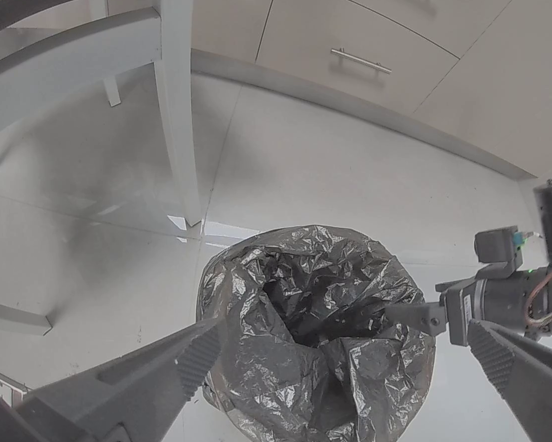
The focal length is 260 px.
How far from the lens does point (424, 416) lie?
419 millimetres

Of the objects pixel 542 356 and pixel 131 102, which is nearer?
pixel 542 356

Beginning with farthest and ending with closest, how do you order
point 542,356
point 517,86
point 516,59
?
point 517,86, point 516,59, point 542,356

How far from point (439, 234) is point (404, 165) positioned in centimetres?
24.0

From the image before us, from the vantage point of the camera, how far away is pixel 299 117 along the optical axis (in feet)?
2.242

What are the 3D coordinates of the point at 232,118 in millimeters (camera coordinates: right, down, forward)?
(-117, -254, 630)

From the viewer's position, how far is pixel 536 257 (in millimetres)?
698

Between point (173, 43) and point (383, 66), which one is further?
point (383, 66)

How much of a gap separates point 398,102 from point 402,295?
1.833ft

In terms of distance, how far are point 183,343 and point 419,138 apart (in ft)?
3.036

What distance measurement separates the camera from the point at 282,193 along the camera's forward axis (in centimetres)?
57.4

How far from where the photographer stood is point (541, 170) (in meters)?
0.716

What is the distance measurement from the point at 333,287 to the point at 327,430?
149mm

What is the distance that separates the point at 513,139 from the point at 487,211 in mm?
281

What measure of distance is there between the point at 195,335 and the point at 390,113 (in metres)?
0.805

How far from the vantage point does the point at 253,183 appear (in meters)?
0.570

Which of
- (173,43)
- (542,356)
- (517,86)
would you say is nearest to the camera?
(542,356)

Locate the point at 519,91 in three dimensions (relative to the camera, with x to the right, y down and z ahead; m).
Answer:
(0.657, -0.360, 0.450)

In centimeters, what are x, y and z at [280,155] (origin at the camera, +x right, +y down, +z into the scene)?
(0.8, -15.7, 61.6)

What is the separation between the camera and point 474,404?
1.451ft

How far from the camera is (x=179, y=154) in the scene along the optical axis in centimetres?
30.7

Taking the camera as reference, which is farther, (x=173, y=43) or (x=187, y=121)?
(x=187, y=121)

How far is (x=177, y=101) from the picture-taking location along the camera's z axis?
23.7 cm
